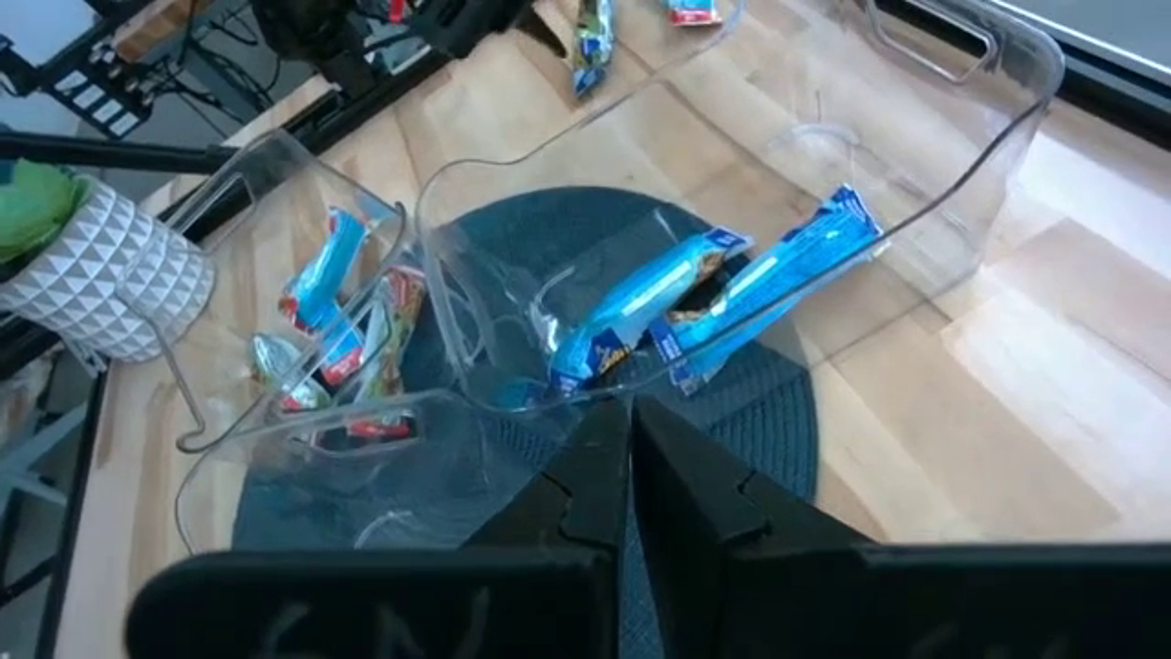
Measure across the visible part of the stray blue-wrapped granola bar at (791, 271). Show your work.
Physical span ≈ 12.8 cm
Opposite edges: (668, 360), (869, 216)
Span in the image = sqrt((869 - 668)^2 + (360 - 216)^2) = 247 px
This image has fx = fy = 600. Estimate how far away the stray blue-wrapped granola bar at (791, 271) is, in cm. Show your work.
Distance = focal length * physical span / span in the image = 600 * 12.8 / 247 = 31.1 cm
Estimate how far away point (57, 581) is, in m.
0.451
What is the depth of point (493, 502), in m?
0.328
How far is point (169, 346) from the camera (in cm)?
55.1
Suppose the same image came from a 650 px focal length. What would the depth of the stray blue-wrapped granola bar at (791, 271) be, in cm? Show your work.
Distance = focal length * physical span / span in the image = 650 * 12.8 / 247 = 33.7 cm
